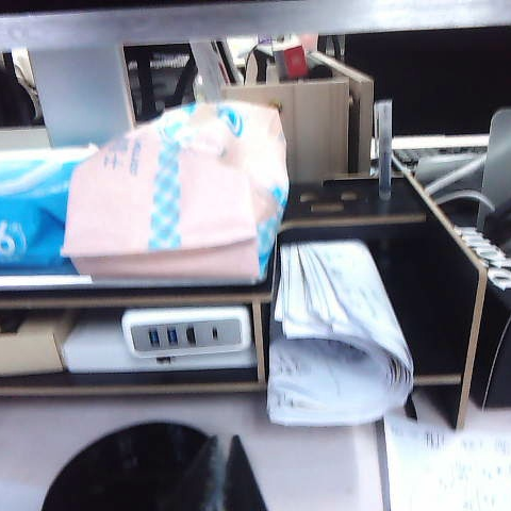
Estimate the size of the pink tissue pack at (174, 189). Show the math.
Physical size ~ 13.6 cm
Endpoints: (70, 187), (286, 193)
Apparent size = sqrt((286 - 70)**2 + (193 - 187)**2) = 216 px
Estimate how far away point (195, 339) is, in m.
0.30
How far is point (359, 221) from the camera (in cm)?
37.6
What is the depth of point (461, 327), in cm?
30.8
